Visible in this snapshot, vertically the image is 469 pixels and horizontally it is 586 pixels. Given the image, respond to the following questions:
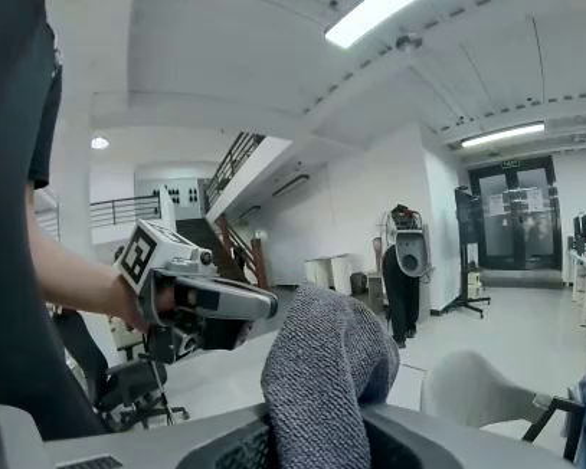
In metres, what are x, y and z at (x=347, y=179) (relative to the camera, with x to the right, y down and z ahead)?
(0.958, -1.019, 3.912)

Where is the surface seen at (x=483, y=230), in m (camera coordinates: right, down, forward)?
(4.251, -0.311, 3.951)

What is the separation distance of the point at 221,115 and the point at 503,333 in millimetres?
3954

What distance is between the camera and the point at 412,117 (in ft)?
9.390

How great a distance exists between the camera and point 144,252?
0.222m

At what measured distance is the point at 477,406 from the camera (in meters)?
0.332

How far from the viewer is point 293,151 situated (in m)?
3.320

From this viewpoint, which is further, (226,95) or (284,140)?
(284,140)

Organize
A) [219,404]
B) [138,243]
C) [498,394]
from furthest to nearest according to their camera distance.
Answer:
[219,404], [498,394], [138,243]

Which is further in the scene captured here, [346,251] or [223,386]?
[346,251]

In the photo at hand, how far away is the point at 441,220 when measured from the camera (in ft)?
9.375

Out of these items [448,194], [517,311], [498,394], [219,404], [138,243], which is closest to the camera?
[138,243]

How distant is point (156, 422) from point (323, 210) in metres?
4.171

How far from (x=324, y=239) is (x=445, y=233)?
2.292m

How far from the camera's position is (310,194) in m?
4.762

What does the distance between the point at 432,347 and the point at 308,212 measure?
143.15 inches

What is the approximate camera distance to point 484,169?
3897 millimetres

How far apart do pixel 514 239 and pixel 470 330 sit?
318.9 cm

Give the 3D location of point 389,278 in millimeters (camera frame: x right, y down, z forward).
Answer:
(1076, 463, 2252)

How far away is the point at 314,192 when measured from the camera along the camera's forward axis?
4.643 metres

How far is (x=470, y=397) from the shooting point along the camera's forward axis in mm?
340

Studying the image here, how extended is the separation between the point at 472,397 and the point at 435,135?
3993mm

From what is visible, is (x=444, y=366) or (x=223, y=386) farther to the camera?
(x=223, y=386)
